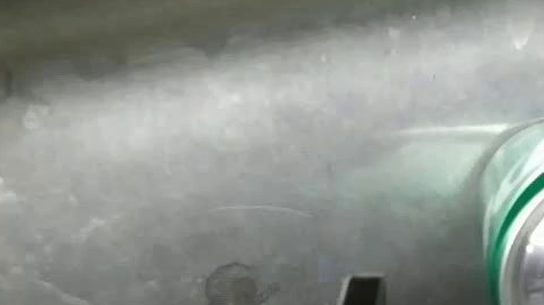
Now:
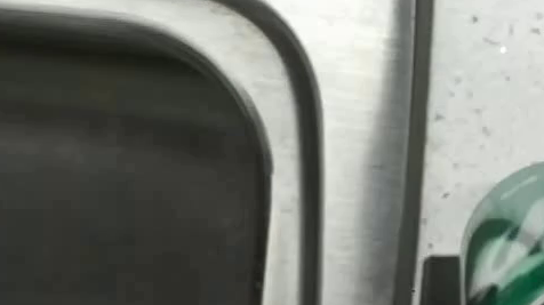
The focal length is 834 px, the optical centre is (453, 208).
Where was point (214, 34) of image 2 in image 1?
out of view
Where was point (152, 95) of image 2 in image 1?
out of view
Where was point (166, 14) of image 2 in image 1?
out of view
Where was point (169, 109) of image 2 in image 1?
out of view
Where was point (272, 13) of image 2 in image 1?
out of view
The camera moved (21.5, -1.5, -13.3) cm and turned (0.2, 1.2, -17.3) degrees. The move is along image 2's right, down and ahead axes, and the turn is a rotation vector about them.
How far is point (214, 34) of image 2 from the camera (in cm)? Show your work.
Match in image 1: out of view, so can't triangulate
Depth by eye: about 26.9 cm
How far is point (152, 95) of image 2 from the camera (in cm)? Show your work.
Match in image 1: out of view, so can't triangulate
Depth by eye: about 39.1 cm
